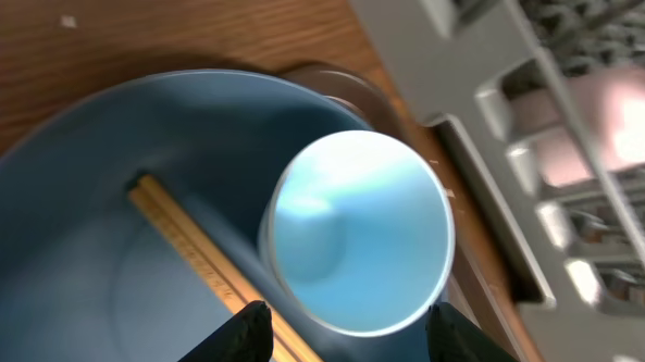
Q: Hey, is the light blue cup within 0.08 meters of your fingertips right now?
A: no
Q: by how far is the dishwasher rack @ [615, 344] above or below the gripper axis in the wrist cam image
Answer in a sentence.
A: In end-effector coordinates, the vertical delta from the gripper's pointing axis to the dishwasher rack is 0.104 meters down.
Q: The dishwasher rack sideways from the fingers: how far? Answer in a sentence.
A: The off-center distance of the dishwasher rack from the gripper centerline is 0.164 meters right.
